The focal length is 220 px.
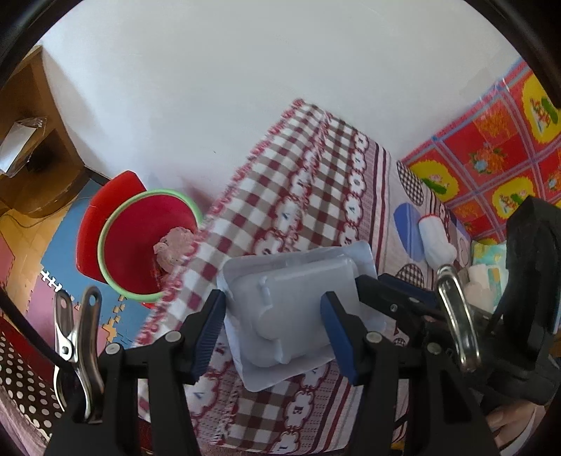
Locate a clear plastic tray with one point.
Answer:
(295, 309)

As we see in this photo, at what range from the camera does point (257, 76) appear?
24.6 cm

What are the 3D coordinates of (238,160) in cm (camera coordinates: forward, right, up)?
(43.0, -7.0, 16.9)

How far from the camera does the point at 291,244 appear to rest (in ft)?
0.576

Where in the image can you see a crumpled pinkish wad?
(174, 246)

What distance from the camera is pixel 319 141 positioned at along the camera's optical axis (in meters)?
0.229

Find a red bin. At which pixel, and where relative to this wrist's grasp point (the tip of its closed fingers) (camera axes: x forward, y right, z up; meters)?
(140, 253), offset (0.384, -0.361, -0.001)

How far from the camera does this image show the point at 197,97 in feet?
1.000

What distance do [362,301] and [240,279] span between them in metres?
0.086

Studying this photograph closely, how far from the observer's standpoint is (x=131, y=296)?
335 millimetres

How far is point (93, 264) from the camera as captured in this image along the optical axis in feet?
1.222

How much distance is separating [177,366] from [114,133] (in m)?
0.670

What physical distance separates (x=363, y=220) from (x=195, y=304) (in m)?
0.179

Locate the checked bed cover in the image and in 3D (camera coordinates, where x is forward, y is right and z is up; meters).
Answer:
(309, 196), at (0.197, 0.035, 0.040)

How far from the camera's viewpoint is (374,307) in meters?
0.128

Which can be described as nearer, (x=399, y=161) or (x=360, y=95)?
(x=360, y=95)

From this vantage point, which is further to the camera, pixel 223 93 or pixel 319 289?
pixel 223 93

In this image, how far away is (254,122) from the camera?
32.8 centimetres

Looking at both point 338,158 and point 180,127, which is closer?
point 338,158

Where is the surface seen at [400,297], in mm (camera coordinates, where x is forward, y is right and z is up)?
(112, 80, -36)

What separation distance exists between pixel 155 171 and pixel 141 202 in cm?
19.1
